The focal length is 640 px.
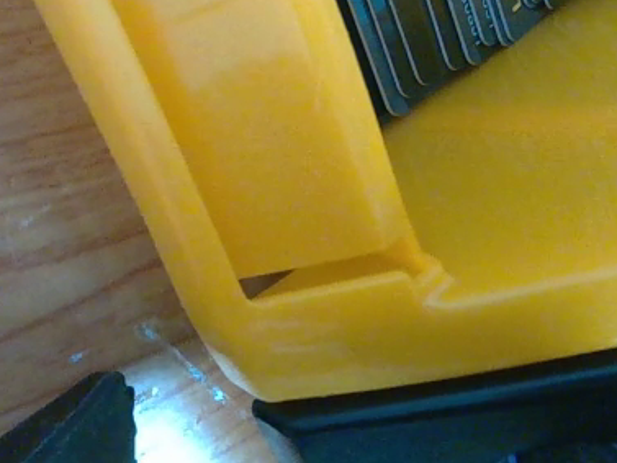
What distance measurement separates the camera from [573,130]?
3.31 inches

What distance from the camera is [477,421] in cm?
6.8

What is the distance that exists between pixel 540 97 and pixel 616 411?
0.050 m

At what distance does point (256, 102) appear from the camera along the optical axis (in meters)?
0.060

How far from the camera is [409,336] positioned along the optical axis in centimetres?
6.6

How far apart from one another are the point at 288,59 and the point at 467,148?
0.129ft

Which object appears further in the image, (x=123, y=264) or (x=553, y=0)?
(x=553, y=0)

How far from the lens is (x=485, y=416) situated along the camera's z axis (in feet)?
0.220

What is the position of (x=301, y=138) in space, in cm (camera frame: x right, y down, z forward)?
(-0.1, -0.9, 6.1)

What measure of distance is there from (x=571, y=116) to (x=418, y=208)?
2.8 cm

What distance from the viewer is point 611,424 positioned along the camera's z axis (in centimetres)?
6.6

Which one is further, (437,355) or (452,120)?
(452,120)

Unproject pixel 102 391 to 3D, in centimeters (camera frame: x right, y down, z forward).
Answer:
(-2.7, 2.1, 8.7)

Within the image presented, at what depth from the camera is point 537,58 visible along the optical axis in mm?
113

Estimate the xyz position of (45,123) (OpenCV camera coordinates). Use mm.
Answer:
(-35, -14, 83)

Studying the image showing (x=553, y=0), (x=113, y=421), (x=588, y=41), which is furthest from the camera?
(x=553, y=0)

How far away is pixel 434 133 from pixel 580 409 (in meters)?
0.047

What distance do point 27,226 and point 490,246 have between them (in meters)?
0.059

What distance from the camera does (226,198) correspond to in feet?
0.212

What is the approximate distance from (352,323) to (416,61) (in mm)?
60

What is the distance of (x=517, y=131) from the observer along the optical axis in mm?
89

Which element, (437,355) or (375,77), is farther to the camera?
(375,77)

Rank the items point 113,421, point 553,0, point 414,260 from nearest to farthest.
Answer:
point 414,260
point 113,421
point 553,0
